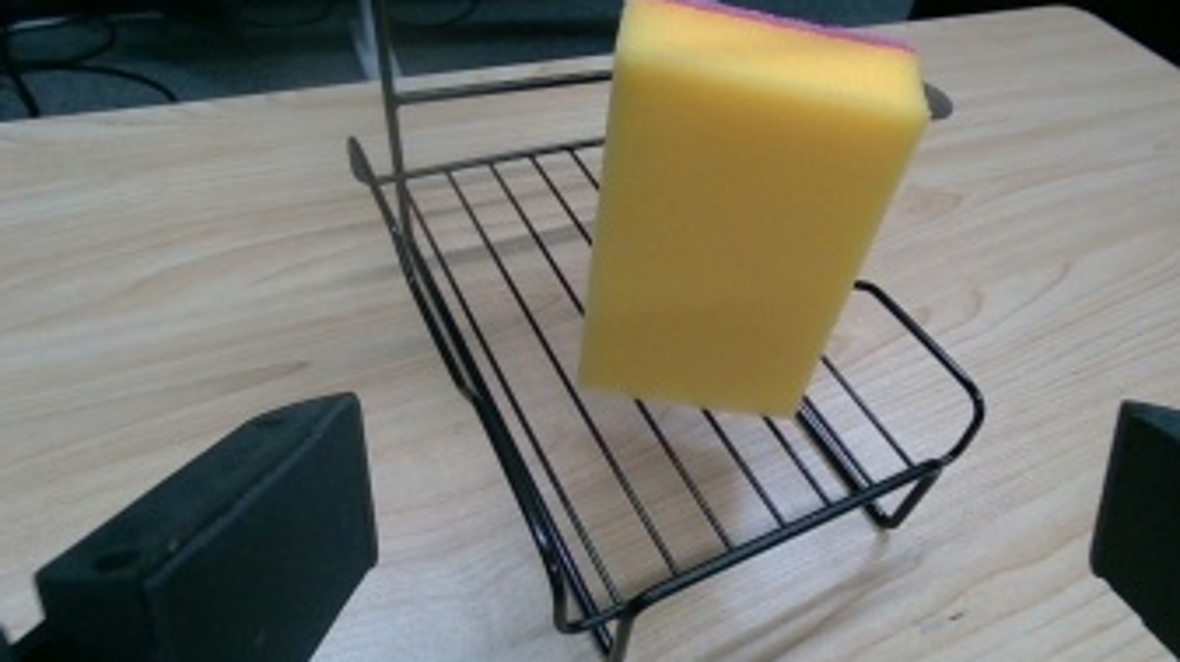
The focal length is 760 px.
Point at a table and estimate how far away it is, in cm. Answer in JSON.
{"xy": [138, 292], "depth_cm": 27.9}
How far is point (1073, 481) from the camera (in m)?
0.29
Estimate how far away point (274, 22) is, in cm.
160.7
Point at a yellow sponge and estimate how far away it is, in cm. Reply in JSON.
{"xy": [744, 204], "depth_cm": 18.0}
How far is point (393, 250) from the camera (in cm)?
31.3
